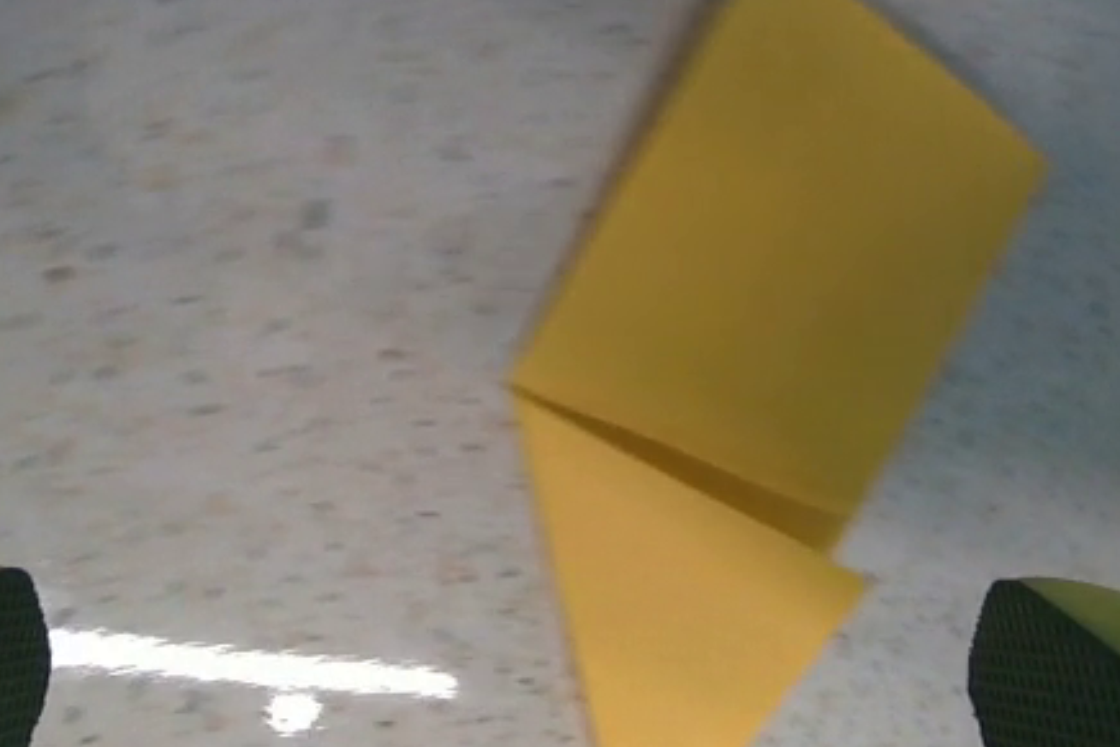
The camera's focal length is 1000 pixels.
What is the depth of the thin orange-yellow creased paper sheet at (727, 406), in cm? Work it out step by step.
True span ≈ 15.3 cm
Edges: (579, 673), (924, 54)
Span in pixels = √((924 − 579)² + (673 − 54)²) = 709 px
Distance = focal length × true span / span in pixels = 1000 × 15.3 / 709 = 21.6 cm
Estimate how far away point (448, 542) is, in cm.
19.3
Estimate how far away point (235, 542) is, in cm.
17.4
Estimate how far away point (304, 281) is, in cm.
17.0
